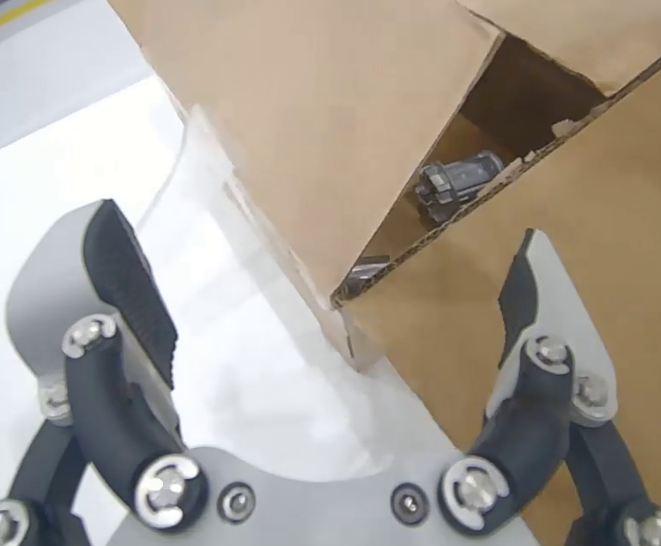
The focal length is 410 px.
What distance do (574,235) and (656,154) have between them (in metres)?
0.062

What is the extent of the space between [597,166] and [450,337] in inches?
4.12

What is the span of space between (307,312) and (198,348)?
95 millimetres

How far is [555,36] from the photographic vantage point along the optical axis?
22.7cm

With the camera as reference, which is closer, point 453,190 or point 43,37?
point 453,190

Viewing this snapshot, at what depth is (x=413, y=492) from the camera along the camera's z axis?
64 millimetres

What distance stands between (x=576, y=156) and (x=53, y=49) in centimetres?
209.8

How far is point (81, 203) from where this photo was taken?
0.416 m

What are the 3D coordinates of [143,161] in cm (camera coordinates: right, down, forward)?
(-20.4, -12.0, 43.0)

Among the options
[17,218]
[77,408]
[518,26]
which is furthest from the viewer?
[17,218]

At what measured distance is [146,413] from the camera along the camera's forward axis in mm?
73

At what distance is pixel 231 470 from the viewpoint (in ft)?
0.213

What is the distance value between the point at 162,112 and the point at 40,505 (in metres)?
0.472

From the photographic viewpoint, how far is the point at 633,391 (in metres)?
0.144

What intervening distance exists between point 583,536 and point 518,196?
0.133 m

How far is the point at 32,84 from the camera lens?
1498mm

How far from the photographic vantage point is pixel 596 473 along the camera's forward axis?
0.255 ft

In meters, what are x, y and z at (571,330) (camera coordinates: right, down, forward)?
(0.054, 0.013, 0.095)

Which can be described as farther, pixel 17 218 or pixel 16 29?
pixel 16 29

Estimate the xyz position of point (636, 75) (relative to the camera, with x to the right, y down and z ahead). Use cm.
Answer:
(16.7, -10.6, 20.8)

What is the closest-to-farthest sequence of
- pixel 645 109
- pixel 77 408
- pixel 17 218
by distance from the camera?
pixel 77 408
pixel 645 109
pixel 17 218

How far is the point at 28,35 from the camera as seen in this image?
1.633m

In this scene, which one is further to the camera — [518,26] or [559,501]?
[518,26]
